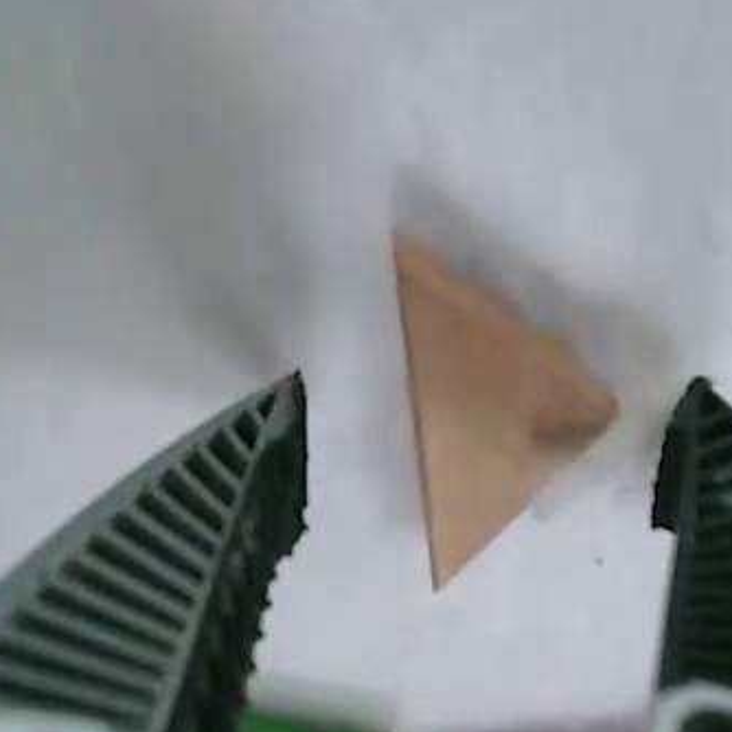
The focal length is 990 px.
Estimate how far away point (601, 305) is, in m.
0.129
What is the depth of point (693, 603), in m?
0.091
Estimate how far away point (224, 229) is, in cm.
12.4
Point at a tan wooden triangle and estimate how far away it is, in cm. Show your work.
Pixel: (483, 435)
Edge pixels: (413, 411), (607, 387)
Apparent size = sqrt((607 - 413)^2 + (411 - 387)^2) = 195 px
True size: about 2.6 cm
Distance = focal length * true size / apparent size = 990 * 2.6 / 195 = 13.2 cm
